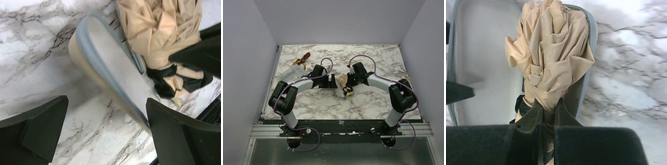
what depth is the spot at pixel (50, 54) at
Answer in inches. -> Approximately 5.3 inches.
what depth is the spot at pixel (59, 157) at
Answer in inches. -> Approximately 6.8 inches.
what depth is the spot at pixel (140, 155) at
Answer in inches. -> Approximately 10.6 inches.
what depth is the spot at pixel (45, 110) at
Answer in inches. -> Approximately 4.0 inches.
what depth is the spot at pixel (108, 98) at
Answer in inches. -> Approximately 7.5 inches.
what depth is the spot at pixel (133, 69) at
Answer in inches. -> Approximately 7.5 inches.
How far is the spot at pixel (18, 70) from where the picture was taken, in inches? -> Approximately 4.9 inches.
